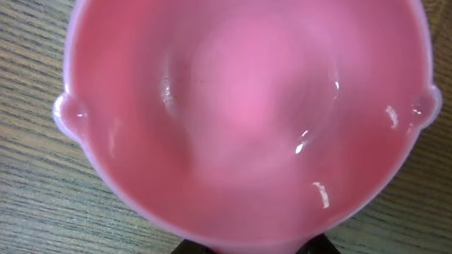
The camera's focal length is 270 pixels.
### you need to point at the pink scoop at (248,104) - up or down in your camera picture?
Up.

### In gripper-forward terms, how far away is the pink scoop at (248,104) from the tips?
Approximately 1.3 cm.

### What is the lateral distance, with direction, from the gripper tips to the pink scoop at (248,104)?
Left 0.4 cm.

